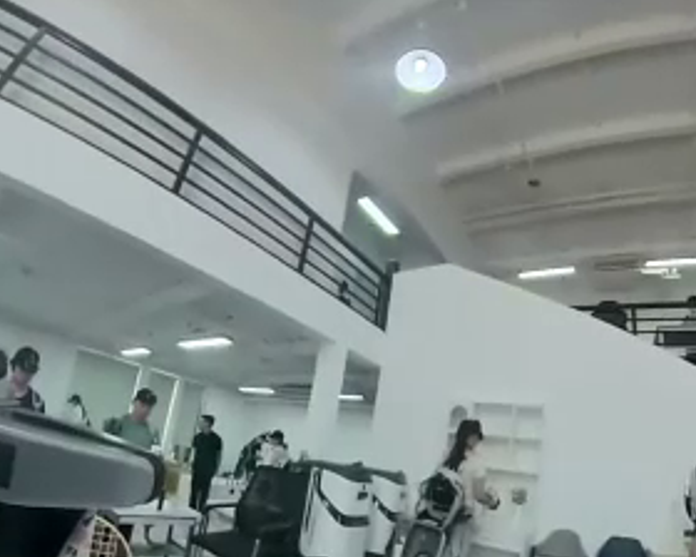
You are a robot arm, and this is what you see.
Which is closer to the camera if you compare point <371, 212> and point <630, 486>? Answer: point <630, 486>
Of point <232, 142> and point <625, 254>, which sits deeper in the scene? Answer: point <625, 254>
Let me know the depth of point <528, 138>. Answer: 16.6 ft
